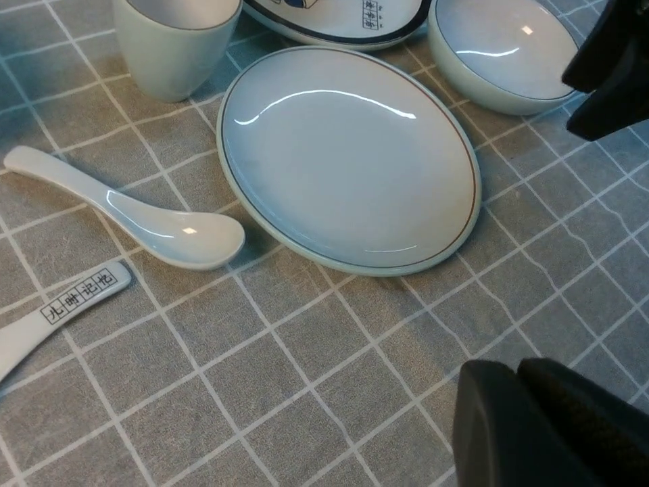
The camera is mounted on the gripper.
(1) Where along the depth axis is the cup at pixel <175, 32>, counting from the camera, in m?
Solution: ~0.333 metres
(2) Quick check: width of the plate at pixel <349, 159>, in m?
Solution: ~0.181 metres
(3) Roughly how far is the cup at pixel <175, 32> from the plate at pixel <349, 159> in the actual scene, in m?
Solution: ~0.145 metres
